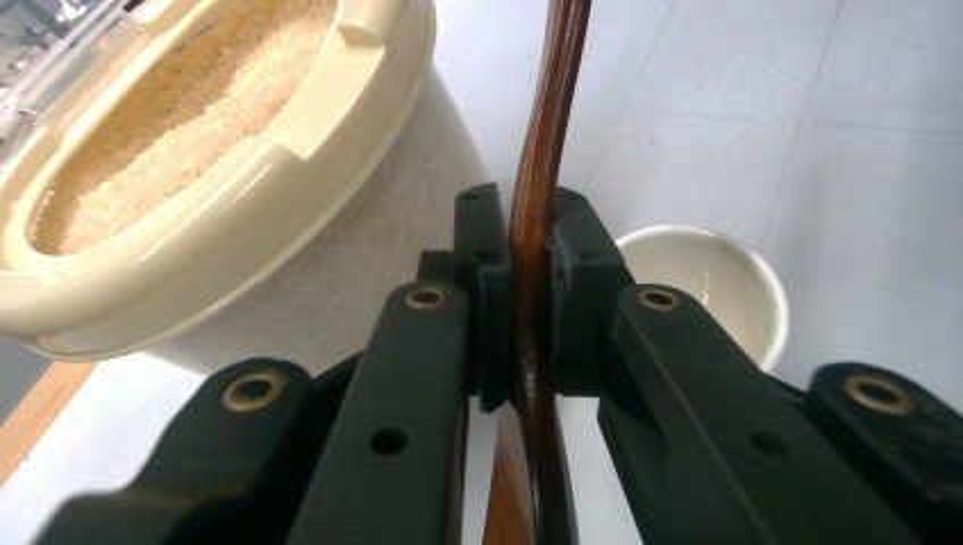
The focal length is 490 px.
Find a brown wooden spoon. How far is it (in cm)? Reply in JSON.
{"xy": [557, 69], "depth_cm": 8.9}
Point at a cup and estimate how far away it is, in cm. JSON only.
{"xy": [709, 282], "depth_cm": 16.6}
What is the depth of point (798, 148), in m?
0.235
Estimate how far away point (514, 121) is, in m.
0.321
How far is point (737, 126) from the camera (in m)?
0.255
